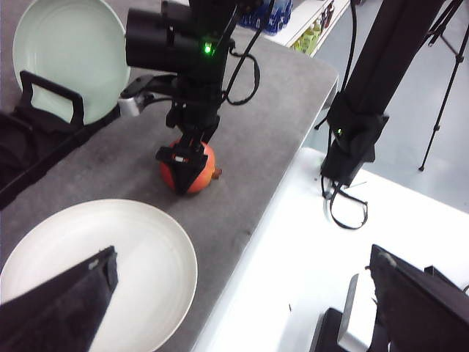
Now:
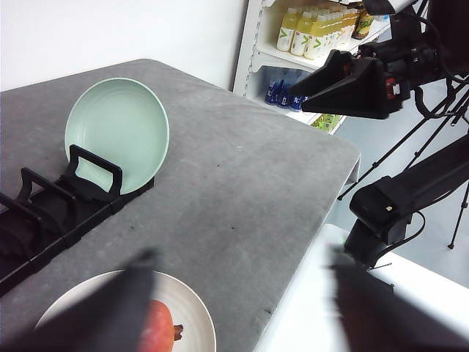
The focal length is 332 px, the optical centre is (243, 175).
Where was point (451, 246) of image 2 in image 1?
[421, 169]
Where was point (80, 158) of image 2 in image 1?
[34, 85]
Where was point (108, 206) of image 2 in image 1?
[72, 137]
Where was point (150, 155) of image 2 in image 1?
[112, 79]
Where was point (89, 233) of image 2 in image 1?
[54, 167]
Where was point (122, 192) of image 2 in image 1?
[85, 122]
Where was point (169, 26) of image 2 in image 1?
out of view
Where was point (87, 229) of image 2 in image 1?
[52, 163]
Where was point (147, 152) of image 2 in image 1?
[108, 77]
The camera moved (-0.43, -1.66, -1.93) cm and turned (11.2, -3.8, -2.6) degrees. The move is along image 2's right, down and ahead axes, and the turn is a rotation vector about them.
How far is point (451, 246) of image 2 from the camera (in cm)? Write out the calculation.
Match in image 1: (421, 169)
Lens distortion: small
Corrected for the turn = (421, 169) rotated by (-11.2, 3.8, 2.6) degrees = (453, 245)
Disparity in x = 453 - 451 = 2 px, too small to triangulate
Depth ≈ 191.8 cm
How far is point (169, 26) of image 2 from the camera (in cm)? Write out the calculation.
Match in image 1: out of view, so can't triangulate
Depth ≈ 119.6 cm
